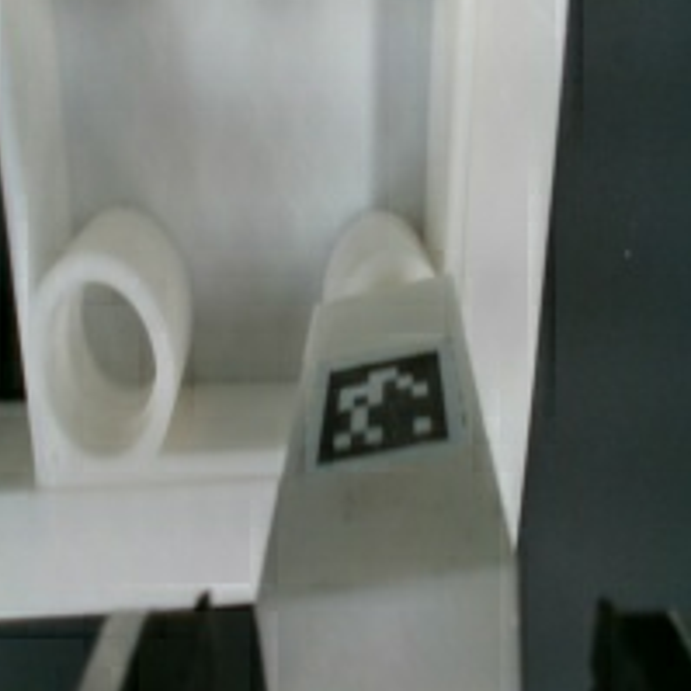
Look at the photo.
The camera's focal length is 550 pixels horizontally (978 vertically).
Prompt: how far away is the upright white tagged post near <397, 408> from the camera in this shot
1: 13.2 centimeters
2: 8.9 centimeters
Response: 2: 8.9 centimeters

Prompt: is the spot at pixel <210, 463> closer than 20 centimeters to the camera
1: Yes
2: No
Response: 1: Yes

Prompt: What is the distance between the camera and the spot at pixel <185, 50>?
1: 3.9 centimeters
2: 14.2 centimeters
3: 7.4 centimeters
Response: 2: 14.2 centimeters

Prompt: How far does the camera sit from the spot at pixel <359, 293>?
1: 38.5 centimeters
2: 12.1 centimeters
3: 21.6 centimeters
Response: 2: 12.1 centimeters

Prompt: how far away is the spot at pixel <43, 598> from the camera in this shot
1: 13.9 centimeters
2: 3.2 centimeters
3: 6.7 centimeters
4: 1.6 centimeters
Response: 1: 13.9 centimeters

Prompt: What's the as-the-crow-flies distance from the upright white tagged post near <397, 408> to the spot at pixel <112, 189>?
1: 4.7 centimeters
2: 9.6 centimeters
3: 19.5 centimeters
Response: 2: 9.6 centimeters

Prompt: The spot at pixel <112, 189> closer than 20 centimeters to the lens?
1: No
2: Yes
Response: 2: Yes

